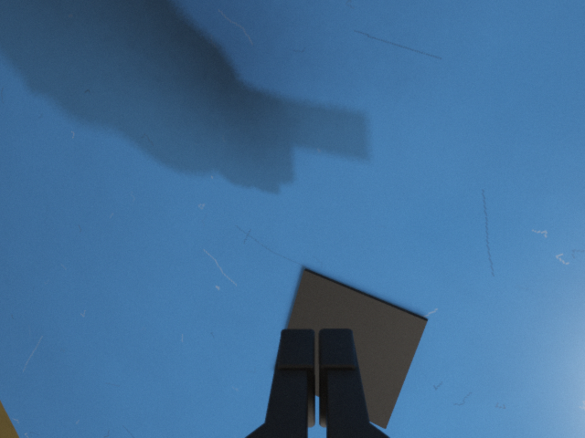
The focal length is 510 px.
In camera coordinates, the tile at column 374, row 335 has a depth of 22.8 cm.
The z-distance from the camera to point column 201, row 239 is 25.6 cm.
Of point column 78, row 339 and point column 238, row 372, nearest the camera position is point column 238, row 372.
